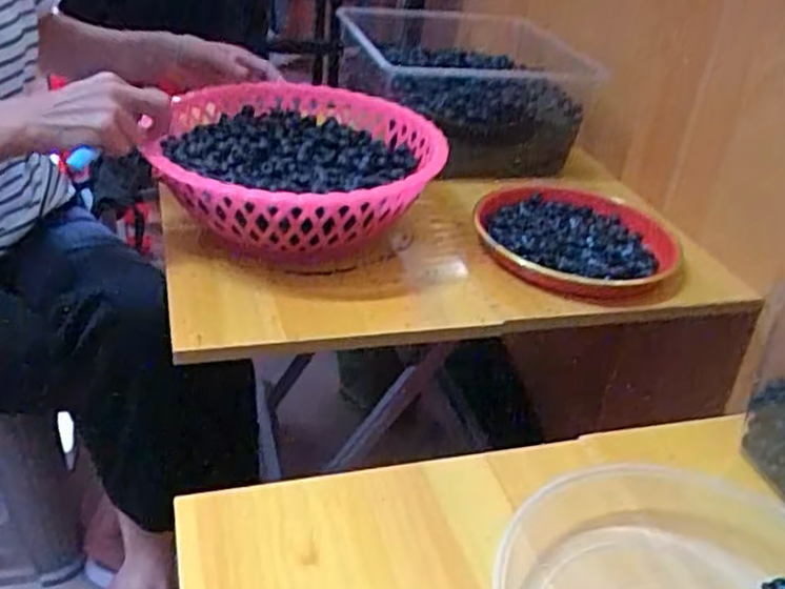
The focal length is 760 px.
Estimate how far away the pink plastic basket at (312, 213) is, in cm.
79.5
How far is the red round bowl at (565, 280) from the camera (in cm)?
83.6
